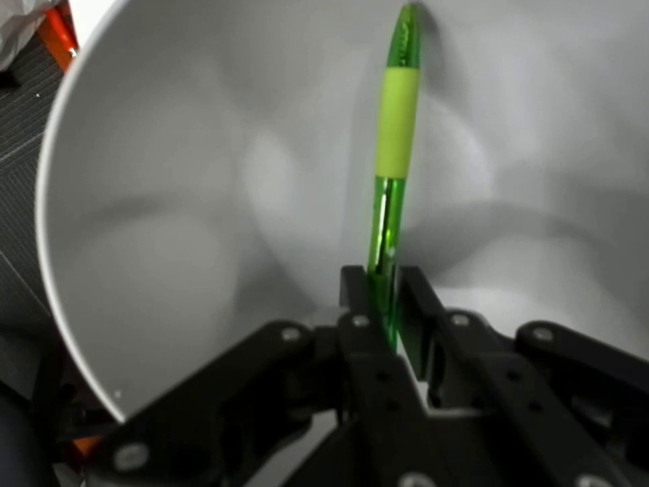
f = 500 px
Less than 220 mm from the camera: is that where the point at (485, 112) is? Yes.
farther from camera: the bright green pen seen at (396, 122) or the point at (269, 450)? The bright green pen seen at (396, 122) is more distant.
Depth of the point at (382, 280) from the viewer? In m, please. It's 0.163 m away.
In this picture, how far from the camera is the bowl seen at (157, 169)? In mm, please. The camera is 141 mm from the bowl seen at (157, 169).
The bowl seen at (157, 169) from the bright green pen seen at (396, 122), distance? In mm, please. About 72 mm apart.
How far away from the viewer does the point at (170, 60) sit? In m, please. It's 0.119 m away.
